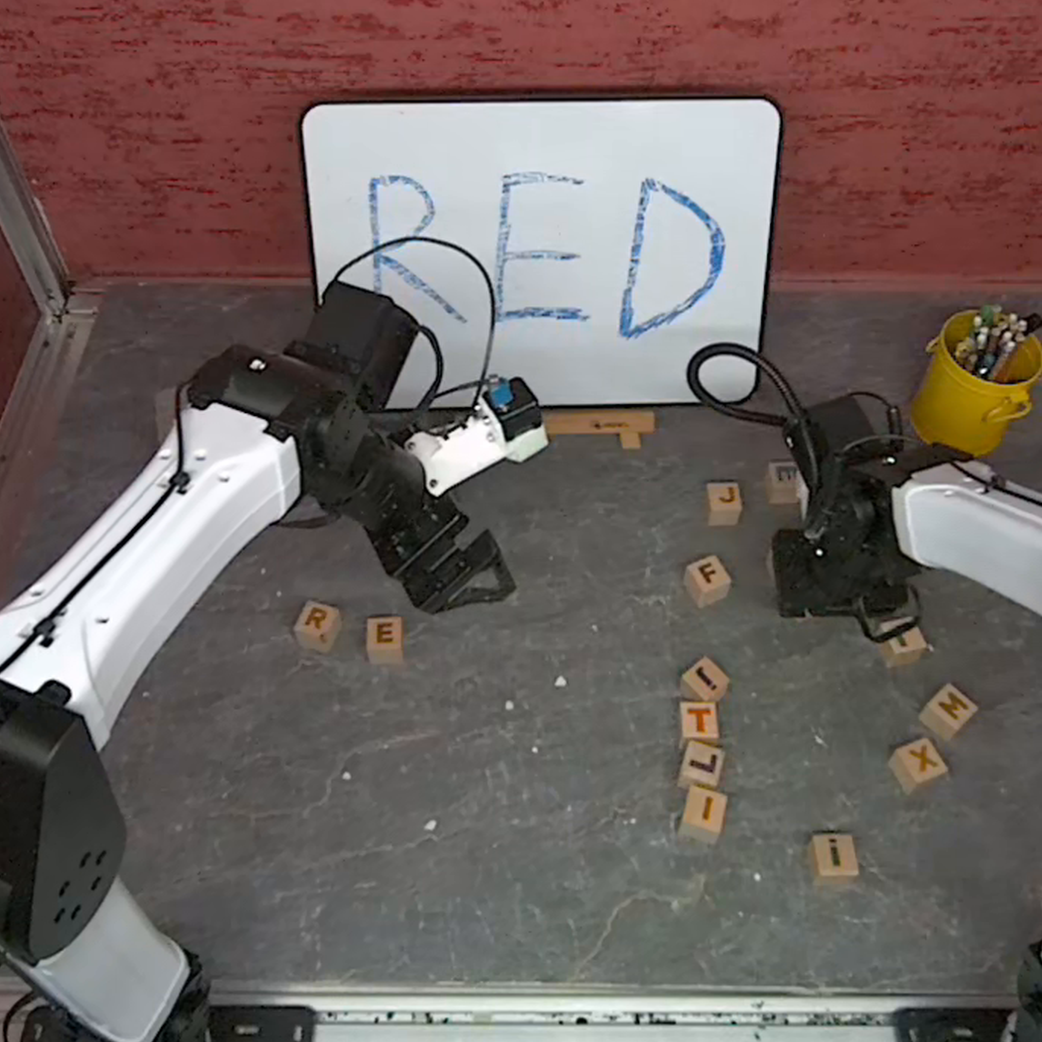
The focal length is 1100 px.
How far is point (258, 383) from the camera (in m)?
0.59
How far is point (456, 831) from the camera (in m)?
0.86
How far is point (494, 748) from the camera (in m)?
0.90
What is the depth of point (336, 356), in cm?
66.6
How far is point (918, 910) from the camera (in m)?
0.83
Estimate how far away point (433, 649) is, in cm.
95.9
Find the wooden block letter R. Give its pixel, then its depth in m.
(316, 626), 0.941 m
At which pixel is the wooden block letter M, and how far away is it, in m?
(950, 708), 0.898 m
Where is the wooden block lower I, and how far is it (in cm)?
(707, 807), 84.4 cm
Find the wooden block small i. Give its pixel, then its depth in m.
(834, 855), 0.823 m
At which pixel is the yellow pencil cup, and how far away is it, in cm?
(982, 369), 99.6 cm
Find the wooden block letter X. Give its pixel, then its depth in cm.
(913, 766), 87.0 cm
